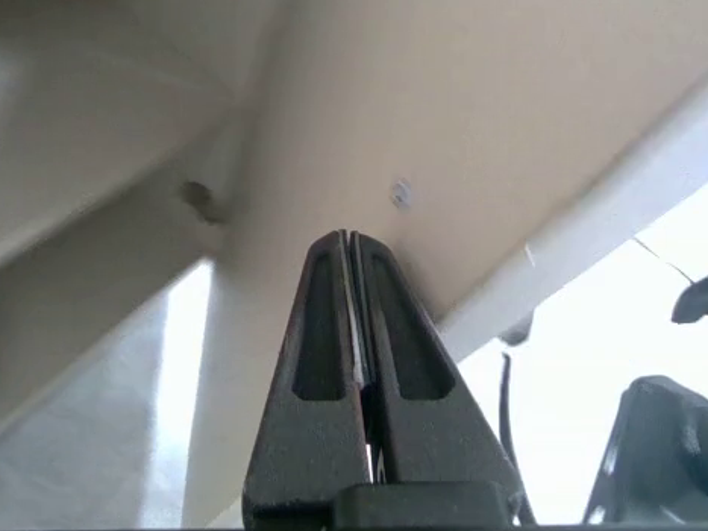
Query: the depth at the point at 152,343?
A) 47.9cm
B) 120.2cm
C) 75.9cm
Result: C)
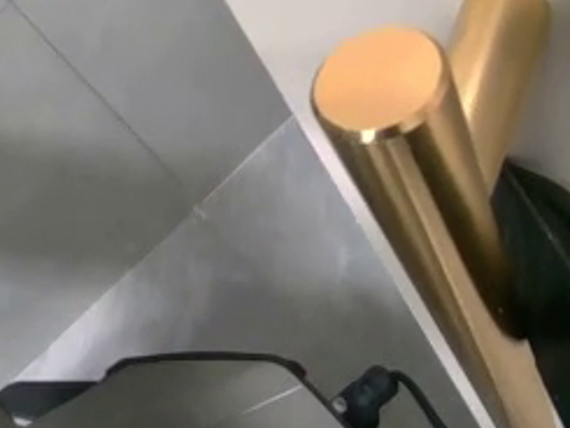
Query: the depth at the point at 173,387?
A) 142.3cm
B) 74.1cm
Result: B)
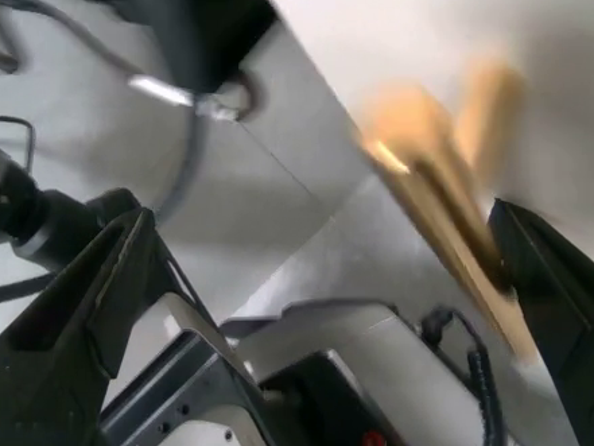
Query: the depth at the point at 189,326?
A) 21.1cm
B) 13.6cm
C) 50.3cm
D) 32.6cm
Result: C)
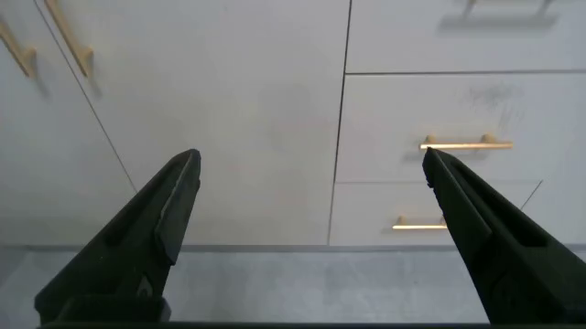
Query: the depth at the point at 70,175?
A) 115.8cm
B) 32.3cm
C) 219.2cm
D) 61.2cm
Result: D)
